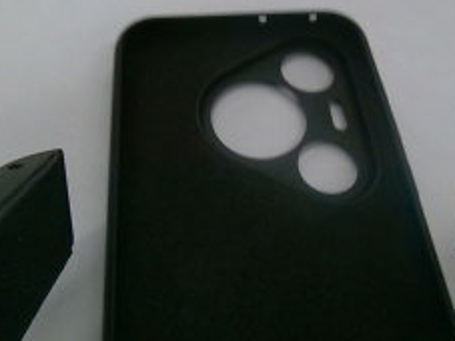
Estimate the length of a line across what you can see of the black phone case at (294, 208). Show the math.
Actual size ~ 8.3 cm
Edges: (111, 208), (419, 208)
Apparent size = 419 - 111 = 308 px
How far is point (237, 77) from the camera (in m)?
0.143
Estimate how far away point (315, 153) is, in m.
0.131
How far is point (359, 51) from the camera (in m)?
0.146
